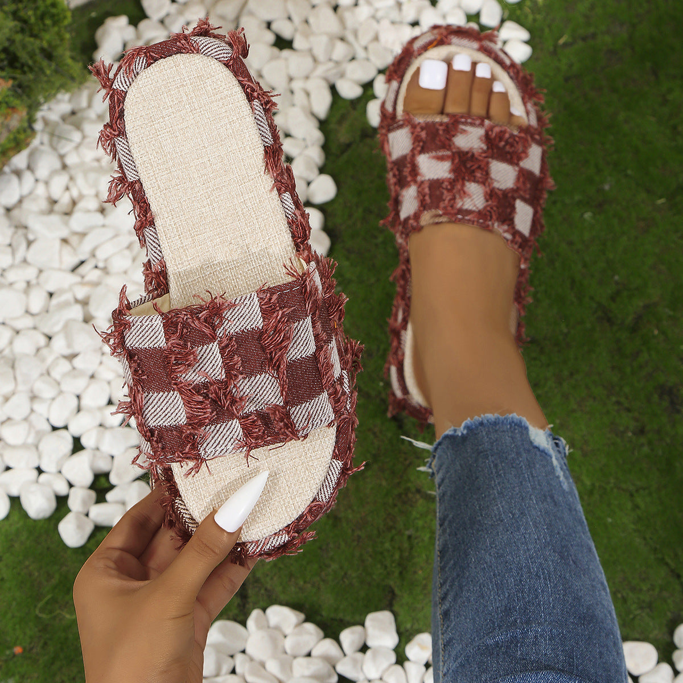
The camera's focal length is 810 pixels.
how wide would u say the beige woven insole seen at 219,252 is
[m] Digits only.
0.086
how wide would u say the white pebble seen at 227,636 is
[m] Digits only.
0.021
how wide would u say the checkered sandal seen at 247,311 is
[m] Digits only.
0.119
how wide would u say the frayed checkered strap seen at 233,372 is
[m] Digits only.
0.074
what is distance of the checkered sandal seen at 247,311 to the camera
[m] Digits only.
0.390
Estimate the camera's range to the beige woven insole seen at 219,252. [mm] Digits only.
410
